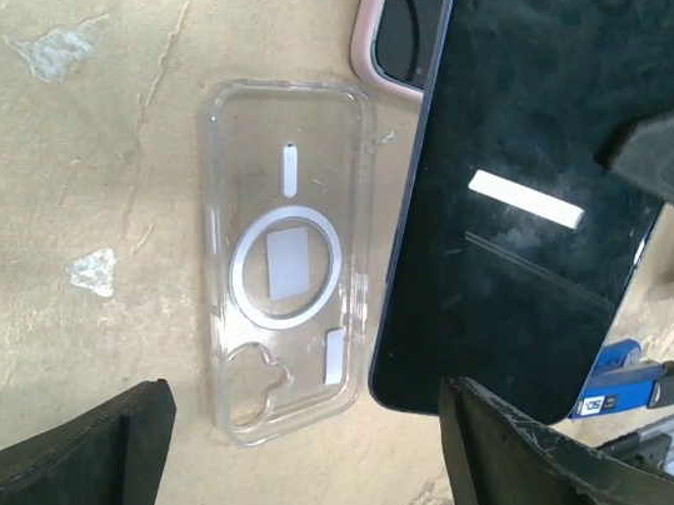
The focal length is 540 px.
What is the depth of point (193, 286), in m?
0.210
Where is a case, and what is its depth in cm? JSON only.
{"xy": [289, 131], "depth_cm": 21.3}
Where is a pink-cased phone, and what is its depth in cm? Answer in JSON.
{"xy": [365, 25], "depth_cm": 20.7}
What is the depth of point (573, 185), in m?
0.143
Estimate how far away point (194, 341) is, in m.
0.218
